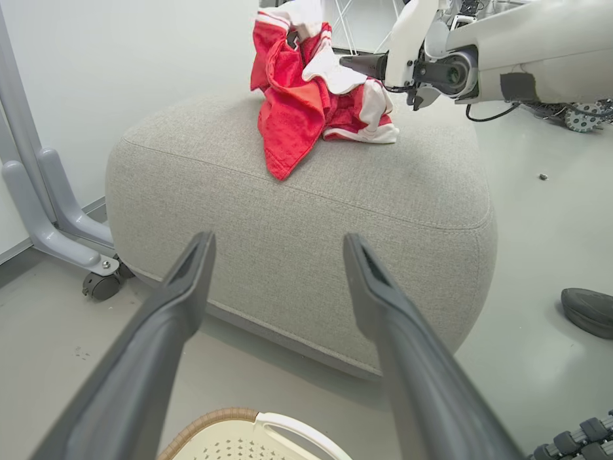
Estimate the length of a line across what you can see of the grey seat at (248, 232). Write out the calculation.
Physical size ~ 56.1 cm
Edge pixels: (111, 227), (495, 241)
Apparent size = sqrt((495 - 111)**2 + (241 - 227)**2) = 384 px
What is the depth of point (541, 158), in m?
1.57
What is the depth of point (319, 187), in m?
0.39
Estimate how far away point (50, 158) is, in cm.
64.7
